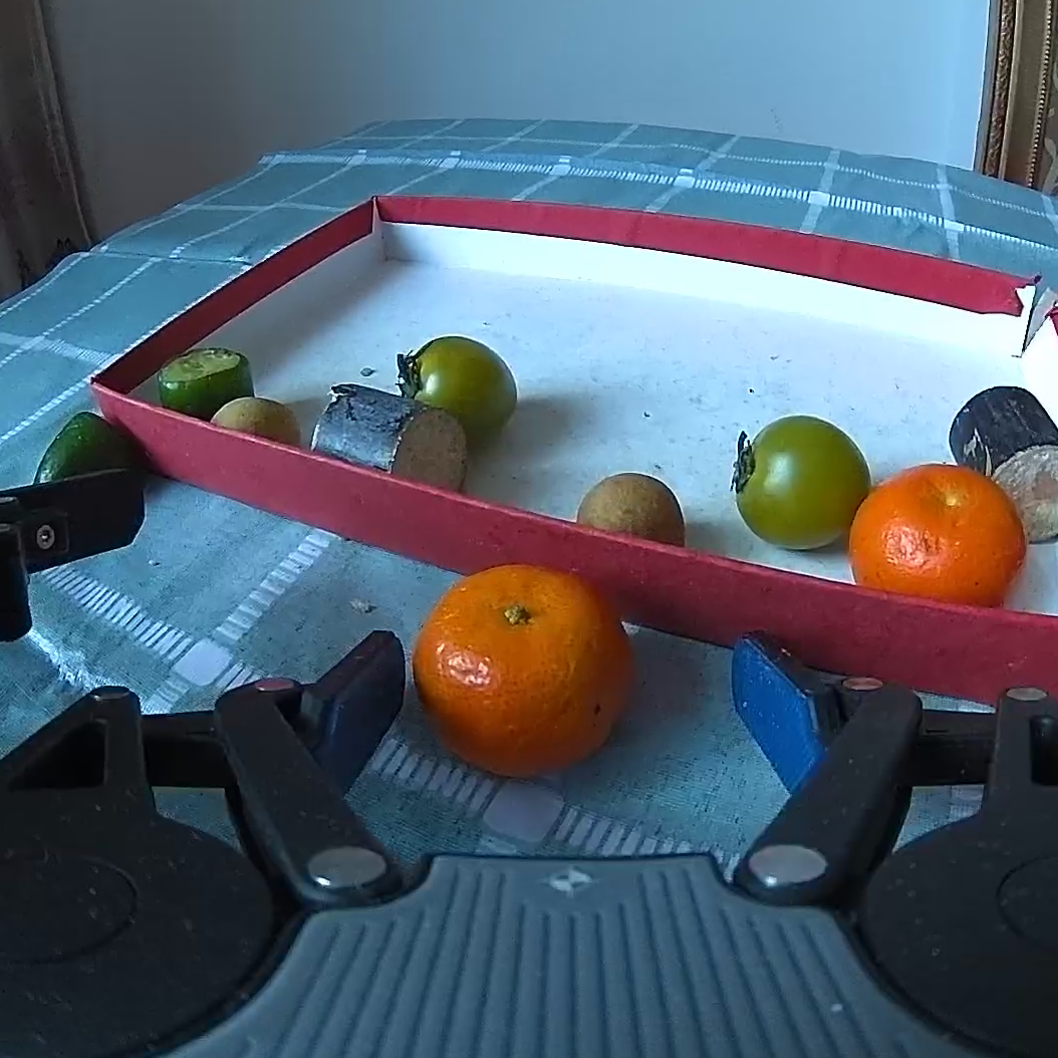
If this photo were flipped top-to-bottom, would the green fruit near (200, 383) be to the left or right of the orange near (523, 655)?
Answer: left
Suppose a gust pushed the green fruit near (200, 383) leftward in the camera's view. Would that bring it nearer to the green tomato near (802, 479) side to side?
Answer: no
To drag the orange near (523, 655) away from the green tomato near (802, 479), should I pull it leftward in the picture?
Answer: yes
